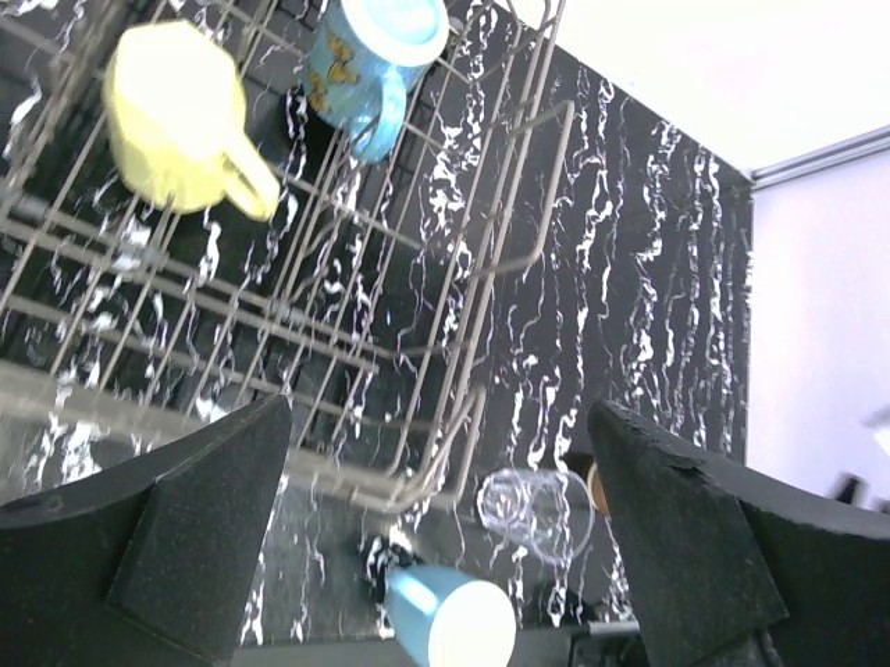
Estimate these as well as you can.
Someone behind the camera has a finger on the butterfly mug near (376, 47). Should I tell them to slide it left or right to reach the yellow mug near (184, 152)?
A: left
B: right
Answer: A
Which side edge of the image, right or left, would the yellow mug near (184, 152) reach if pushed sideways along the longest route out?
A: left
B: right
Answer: B
